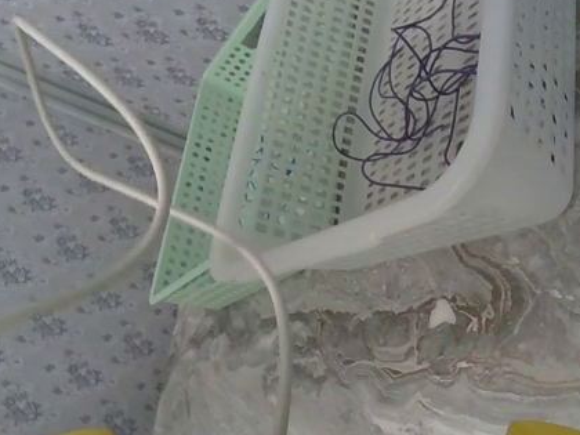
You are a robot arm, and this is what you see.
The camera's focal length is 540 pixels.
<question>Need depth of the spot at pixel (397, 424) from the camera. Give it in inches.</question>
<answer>About 12.7 in from the camera.</answer>
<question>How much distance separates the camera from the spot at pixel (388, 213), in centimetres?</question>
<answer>Close to 22.3 cm.</answer>
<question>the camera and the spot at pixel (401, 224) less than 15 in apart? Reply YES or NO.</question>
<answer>YES.</answer>
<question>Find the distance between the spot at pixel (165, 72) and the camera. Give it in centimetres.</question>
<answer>About 82.2 cm from the camera.</answer>
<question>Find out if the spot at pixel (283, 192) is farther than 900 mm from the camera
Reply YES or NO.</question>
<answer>NO.</answer>
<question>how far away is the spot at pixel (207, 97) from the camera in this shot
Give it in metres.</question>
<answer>It's 0.740 m away.</answer>
